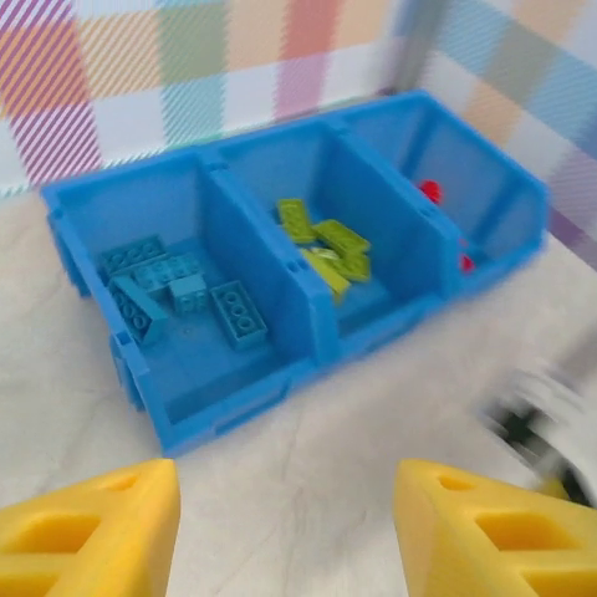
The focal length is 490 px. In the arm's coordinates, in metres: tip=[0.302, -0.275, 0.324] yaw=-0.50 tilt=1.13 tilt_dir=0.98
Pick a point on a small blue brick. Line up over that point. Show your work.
Small blue brick: pixel (244, 326)
Spot straight below the gripper: below the picture
Gap right in the picture ~ 0.020 m
Gap up in the picture ~ 0.241 m
Picture right, in the arm's axes = (cos(yaw), sin(yaw)) = (cos(-0.50), sin(-0.50)) = (0.878, -0.479)
Picture up, in the arm's axes = (-sin(yaw), cos(yaw)) = (0.479, 0.878)
Move = gap right * picture right + gap up * picture up = 0.020 * (0.878, -0.479) + 0.241 * (0.479, 0.878) = (0.133, 0.202) m
Target = tip + move = (0.302, -0.275) + (0.133, 0.202) = (0.435, -0.073) m
Length of the move = sqrt(0.133**2 + 0.202**2) = 0.242 m
Lined up to begin with (within 0.02 m)? 0.242 >= 0.02, so no
